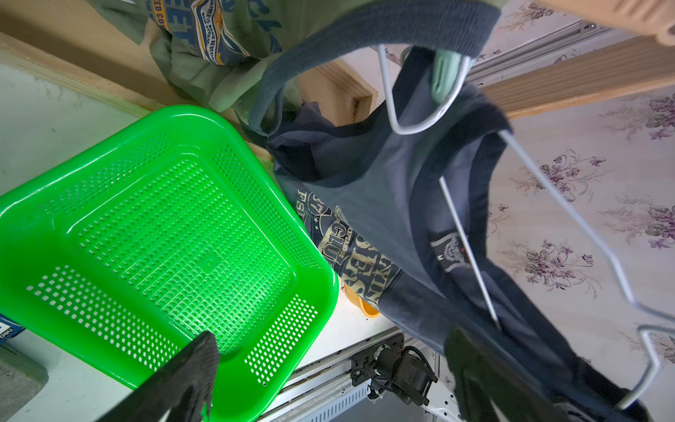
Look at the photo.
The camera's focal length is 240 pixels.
[request] Report the distance the green basket near x=158, y=245 lies ahead of the fingertips along the gripper's heading. Answer in a sentence.
[reply] In the pointing direction, the distance still to close between the jaws and the green basket near x=158, y=245 is 8.7 inches.
